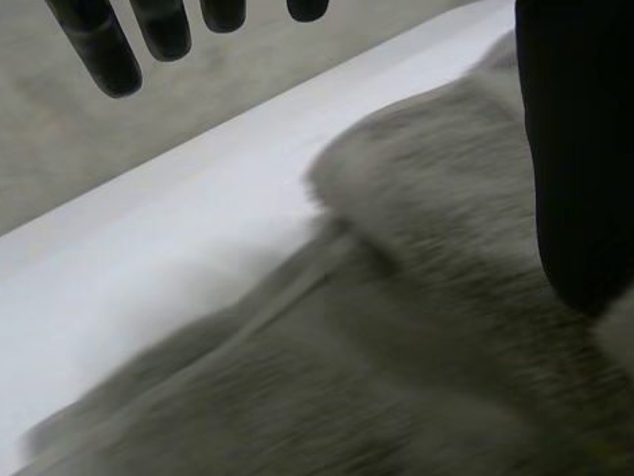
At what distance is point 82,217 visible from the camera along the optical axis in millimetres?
475

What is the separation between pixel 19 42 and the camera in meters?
0.48

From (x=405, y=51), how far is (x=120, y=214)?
0.39 m

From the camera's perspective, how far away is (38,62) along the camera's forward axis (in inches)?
19.37

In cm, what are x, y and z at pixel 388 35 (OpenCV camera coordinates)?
(10.4, -29.5, 75.1)

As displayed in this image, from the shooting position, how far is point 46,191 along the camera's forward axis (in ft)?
1.69

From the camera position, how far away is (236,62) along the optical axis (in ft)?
2.02

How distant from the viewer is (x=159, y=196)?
45.8 cm

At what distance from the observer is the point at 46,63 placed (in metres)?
0.50

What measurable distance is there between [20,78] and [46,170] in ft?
0.29

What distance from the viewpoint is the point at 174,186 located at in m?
0.47

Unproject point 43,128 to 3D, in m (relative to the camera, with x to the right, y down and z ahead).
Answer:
(-0.262, -0.106, 0.504)

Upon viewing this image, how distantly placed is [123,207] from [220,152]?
0.11 m

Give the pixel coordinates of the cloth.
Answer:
(459, 328)

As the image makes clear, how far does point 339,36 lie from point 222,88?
194mm
